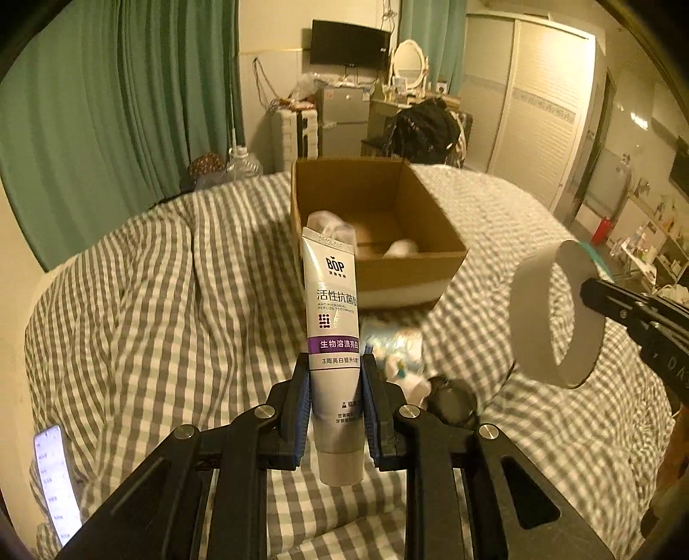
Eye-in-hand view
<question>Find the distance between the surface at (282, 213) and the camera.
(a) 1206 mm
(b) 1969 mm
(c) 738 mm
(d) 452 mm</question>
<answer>d</answer>
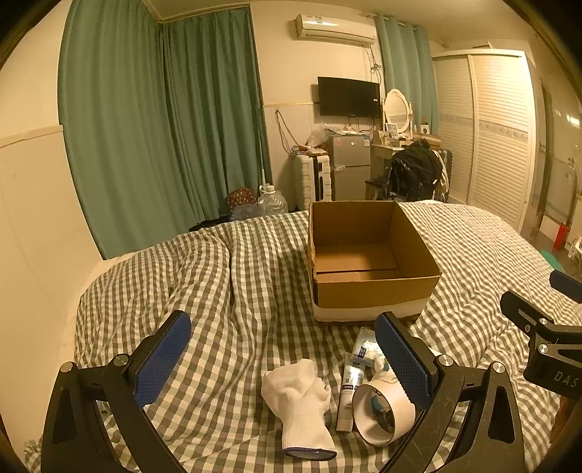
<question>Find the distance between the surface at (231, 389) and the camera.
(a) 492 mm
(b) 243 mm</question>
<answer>b</answer>
